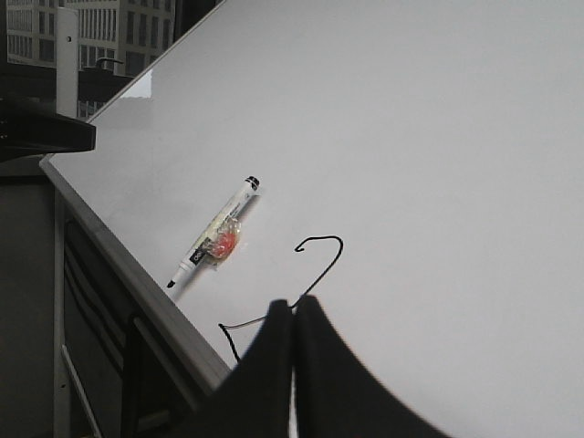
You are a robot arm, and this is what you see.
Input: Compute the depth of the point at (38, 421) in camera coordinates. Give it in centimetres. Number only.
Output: 114.4
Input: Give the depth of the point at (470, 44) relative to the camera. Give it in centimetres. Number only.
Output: 46.5
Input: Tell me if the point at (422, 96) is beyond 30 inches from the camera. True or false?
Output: false
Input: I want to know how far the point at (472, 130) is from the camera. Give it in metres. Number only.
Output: 0.387
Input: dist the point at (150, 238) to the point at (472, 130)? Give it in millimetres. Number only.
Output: 364
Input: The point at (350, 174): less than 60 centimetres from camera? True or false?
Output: true
